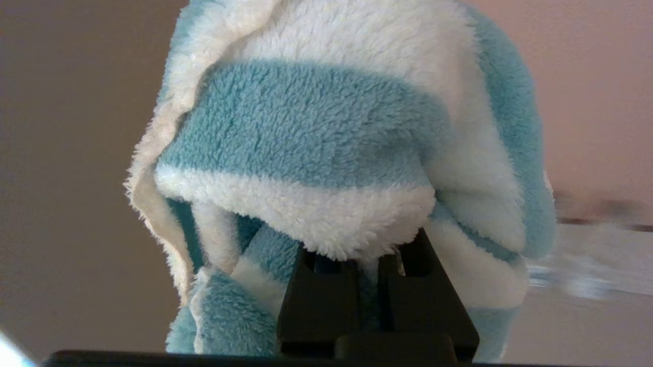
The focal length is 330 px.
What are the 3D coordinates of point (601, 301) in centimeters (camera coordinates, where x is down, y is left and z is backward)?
(22.2, -53.1, -63.8)

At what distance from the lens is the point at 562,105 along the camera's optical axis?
524 mm

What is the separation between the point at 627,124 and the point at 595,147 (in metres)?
0.05

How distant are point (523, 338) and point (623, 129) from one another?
0.39m

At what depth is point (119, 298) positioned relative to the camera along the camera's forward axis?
381mm

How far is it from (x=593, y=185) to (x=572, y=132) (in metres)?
0.12

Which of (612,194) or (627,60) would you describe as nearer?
(627,60)

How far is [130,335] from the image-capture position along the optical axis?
0.39m

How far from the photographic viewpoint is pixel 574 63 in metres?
0.49

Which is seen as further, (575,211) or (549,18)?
(575,211)

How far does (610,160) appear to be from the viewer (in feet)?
1.81

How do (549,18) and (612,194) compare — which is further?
(612,194)

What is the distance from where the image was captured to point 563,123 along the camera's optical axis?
537 mm

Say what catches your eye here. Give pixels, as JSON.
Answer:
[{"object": "fluffy blue-and-white striped cloth", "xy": [327, 133]}]

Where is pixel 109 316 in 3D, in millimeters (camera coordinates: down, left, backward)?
(150, 250, -378)

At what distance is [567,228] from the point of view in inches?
23.48

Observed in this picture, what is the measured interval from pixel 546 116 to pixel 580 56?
3.76 inches

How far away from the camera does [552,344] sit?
1.894 feet
